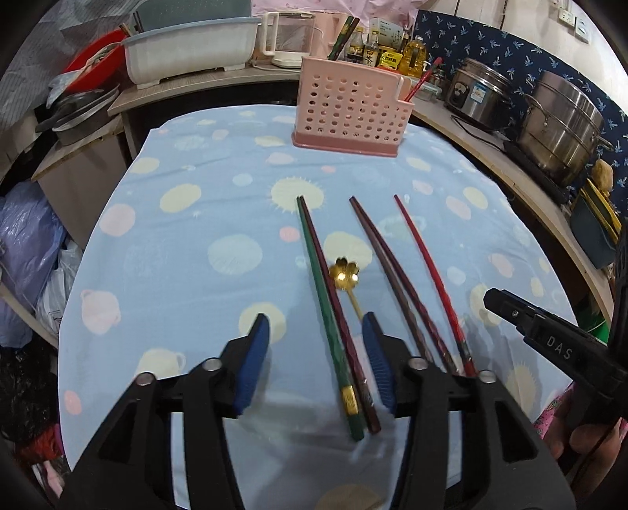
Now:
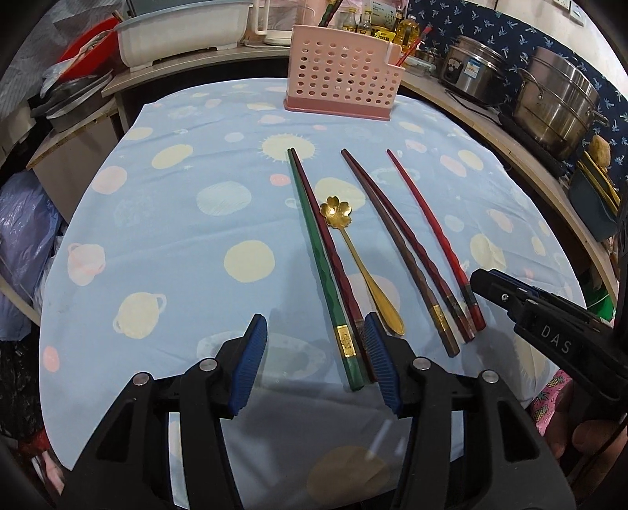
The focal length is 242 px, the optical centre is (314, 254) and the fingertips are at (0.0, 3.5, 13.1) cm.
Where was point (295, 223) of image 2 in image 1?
[305, 284]
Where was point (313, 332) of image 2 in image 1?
[322, 394]
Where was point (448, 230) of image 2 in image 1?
[449, 284]
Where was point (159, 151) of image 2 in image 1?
[167, 190]
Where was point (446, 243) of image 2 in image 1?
[446, 299]
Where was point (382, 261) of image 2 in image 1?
[385, 323]
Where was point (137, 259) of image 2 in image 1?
[153, 314]
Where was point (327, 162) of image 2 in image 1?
[336, 212]
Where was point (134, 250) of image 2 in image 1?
[149, 304]
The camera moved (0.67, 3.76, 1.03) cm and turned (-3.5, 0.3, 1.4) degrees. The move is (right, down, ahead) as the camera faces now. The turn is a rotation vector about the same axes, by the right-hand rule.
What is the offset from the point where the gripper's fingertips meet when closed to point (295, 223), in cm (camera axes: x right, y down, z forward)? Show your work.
Match in image 1: (305, 284)
Lens distortion: small
Without the rotation = (305, 284) rotated by (3.5, -0.3, -1.4) degrees = (304, 269)
Disparity in y = 269 − 223 = 46 px
Pixels from centre = 269 − 254 = 15 px
Depth = (focal length × move down − pixels from centre × move ahead) ÷ disparity = (242 × 3.76 − 15 × 1.03) ÷ 46 = (909.92 − 15.45) ÷ 46 = 894.47 ÷ 46 = 19.4 cm
Right of the camera = (x − centre x) × depth ÷ focal length = (295 − 314) × 19.4 ÷ 242 = -1.5 cm
Down from the camera = (y − centre y) × depth ÷ focal length = (223 − 254) × 19.4 ÷ 242 = -2.5 cm
From the fingertips = (right, down, depth) − fingertips = (-1.5, -2.5, 19.4) − (0.0, 3.5, 13.1) = (-1.5, -6.0, 6.3) cm
If I closed now, would that point be between the fingertips? no
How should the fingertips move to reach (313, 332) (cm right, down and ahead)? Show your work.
Match in image 1: (322, 394)
Lens distortion: too large to triangulate
Estimated depth ≈ 14.1 cm
Right of the camera ≈ 0.0 cm
Down from the camera ≈ 4.7 cm
From the fingertips = (right, down, depth) − fingertips = (0.0, 4.7, 14.1) − (0.0, 3.5, 13.1) = (0.0, 1.2, 1.0) cm
If I closed now, would that point be between the fingertips? maybe
